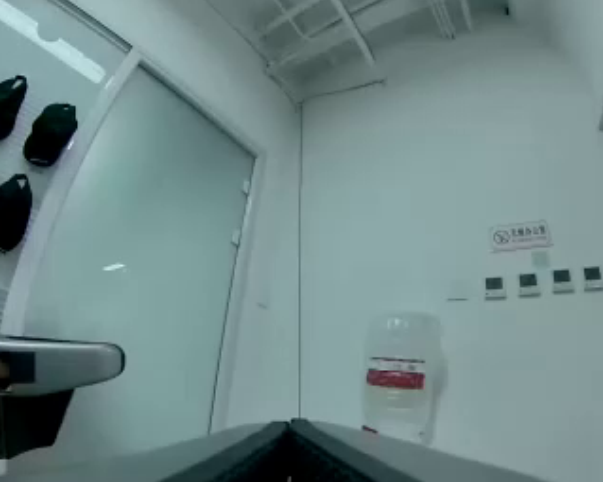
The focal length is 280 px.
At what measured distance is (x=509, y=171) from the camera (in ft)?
3.97

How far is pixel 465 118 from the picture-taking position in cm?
145.4

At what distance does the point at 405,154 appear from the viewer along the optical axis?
1.58m

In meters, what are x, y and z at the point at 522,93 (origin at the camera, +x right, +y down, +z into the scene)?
(1.220, -0.849, 1.309)

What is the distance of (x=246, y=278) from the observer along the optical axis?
1569mm

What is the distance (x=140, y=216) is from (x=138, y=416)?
872 millimetres

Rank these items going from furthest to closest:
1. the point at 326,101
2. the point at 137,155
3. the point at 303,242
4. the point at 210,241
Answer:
1. the point at 326,101
2. the point at 303,242
3. the point at 210,241
4. the point at 137,155

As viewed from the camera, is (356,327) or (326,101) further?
(326,101)

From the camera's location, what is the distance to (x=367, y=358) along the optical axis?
101.6cm

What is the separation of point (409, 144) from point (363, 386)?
4.337ft

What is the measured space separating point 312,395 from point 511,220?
4.091ft

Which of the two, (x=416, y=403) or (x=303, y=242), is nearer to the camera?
(x=416, y=403)

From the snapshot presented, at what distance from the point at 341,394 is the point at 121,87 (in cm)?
178.1

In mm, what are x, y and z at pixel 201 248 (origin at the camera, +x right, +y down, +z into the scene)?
(-508, 33, 1401)

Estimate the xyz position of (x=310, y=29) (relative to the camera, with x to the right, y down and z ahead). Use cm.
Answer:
(8.5, -168.0, 203.7)

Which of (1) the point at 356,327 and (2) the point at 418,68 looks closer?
(1) the point at 356,327

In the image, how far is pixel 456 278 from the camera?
1.17 meters

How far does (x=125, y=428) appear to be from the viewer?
88.8 centimetres

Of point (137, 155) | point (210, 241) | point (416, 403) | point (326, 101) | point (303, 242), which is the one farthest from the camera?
point (326, 101)

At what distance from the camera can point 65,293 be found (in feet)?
2.81

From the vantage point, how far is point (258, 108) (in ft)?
6.45

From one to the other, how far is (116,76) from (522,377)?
7.067 ft

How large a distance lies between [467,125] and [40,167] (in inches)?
78.12
